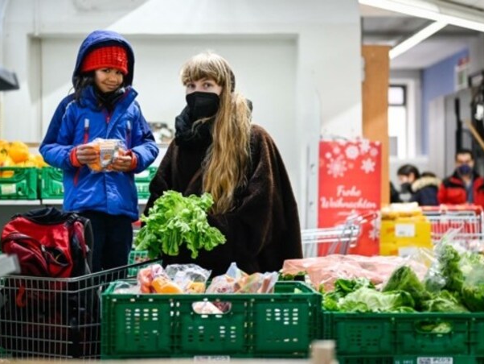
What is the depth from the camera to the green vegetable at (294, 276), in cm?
332.0
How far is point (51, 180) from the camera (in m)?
5.934
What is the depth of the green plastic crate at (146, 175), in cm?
596.9
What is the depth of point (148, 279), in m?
2.775
